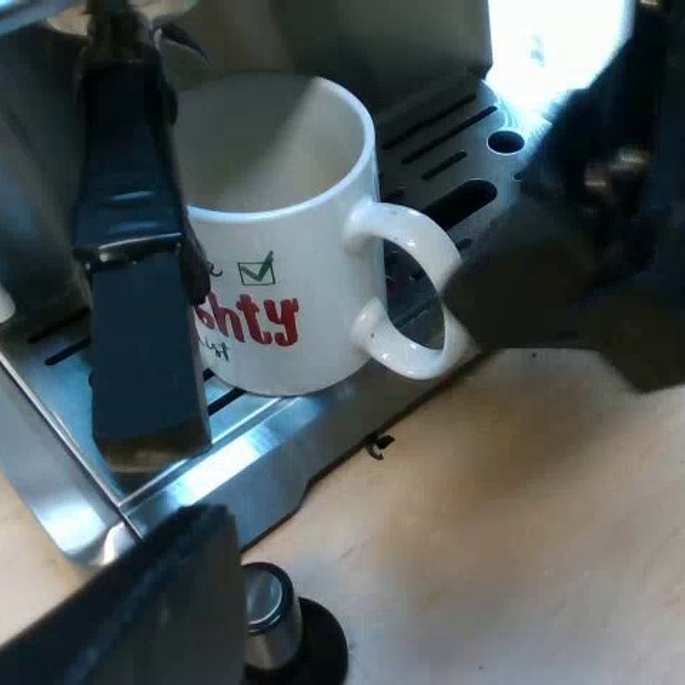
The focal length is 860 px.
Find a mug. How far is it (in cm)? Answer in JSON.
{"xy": [281, 236], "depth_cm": 27.5}
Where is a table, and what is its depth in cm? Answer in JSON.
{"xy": [567, 485], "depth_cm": 38.5}
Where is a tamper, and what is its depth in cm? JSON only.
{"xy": [274, 628], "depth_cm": 27.6}
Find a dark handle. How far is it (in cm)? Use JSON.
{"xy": [132, 286], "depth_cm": 18.8}
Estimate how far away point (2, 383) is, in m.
0.34
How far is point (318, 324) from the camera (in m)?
0.31
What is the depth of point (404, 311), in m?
0.37
